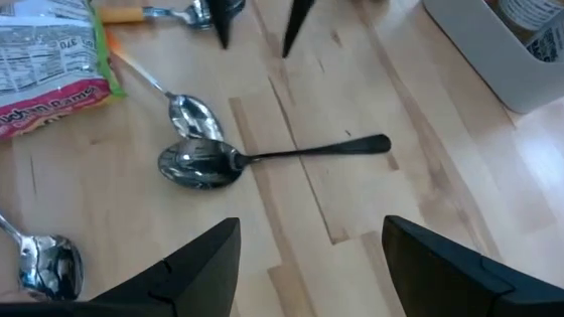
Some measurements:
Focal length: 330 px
**For the handle seen at <18, 238>, the stationary target, which direction must the dark-handled metal spoon seen at <201, 162> be moved horizontally in the image?**
left

**To get to the handle seen at <18, 238>, what vertical direction in the photo does the dark-handled metal spoon seen at <201, 162> need to move in?**
down

